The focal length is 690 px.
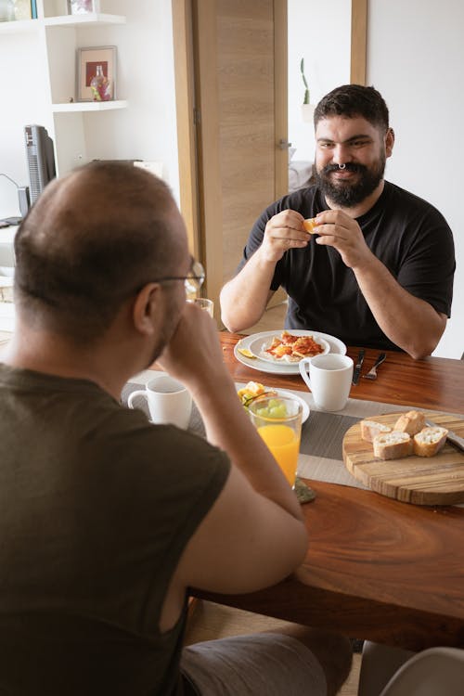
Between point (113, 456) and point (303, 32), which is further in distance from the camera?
point (303, 32)

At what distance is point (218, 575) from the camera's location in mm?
797

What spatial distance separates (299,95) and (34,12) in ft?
14.7

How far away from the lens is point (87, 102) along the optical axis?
3961mm

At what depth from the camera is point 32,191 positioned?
4027mm

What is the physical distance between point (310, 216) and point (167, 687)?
1664mm

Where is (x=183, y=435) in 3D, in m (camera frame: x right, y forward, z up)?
(-0.06, 0.78, -0.10)

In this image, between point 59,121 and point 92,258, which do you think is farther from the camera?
point 59,121

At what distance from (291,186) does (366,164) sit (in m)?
4.12

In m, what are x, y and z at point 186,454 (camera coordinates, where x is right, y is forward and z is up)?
(-0.05, 0.75, -0.12)

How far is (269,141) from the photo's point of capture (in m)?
4.80

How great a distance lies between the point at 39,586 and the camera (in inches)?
28.5

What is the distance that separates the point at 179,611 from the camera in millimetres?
830

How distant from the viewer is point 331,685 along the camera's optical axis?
3.76 ft

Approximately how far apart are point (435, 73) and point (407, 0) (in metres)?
0.36

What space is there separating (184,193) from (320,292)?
6.97 ft

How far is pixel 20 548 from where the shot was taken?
28.4 inches

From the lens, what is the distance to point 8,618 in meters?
0.74

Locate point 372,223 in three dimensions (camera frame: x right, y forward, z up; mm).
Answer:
(439, 2141, 390)

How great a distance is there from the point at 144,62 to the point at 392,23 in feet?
4.72

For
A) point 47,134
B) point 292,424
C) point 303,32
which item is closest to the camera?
point 292,424

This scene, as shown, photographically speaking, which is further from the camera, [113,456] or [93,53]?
[93,53]

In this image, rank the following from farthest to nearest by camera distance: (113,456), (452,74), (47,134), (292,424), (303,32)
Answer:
1. (303,32)
2. (47,134)
3. (452,74)
4. (292,424)
5. (113,456)
